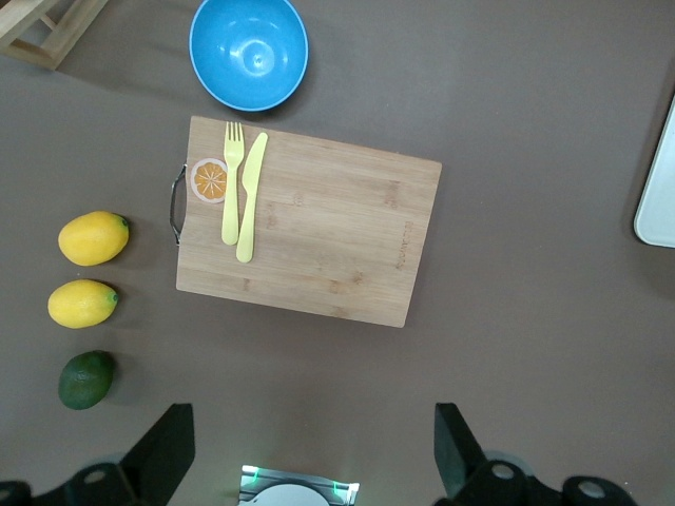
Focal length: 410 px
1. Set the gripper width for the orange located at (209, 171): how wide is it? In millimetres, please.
47 mm
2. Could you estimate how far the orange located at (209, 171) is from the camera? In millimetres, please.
522 mm
